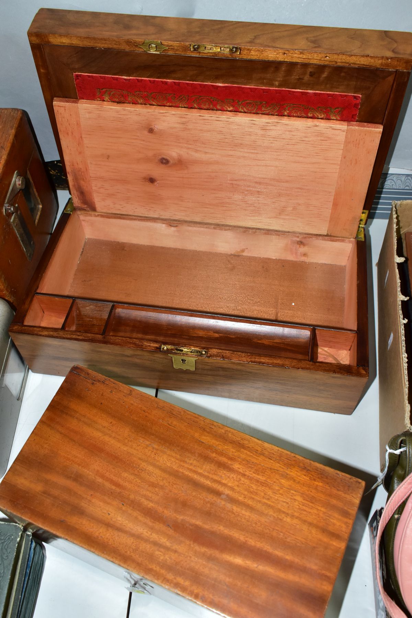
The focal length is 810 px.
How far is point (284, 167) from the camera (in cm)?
92.6
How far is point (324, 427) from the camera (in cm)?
91.5
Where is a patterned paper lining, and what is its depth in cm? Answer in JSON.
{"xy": [217, 98], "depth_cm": 88.4}
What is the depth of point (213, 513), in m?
0.741
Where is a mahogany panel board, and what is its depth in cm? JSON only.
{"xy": [217, 166], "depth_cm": 93.9}
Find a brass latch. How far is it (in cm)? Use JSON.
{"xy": [215, 48], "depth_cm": 83.0}
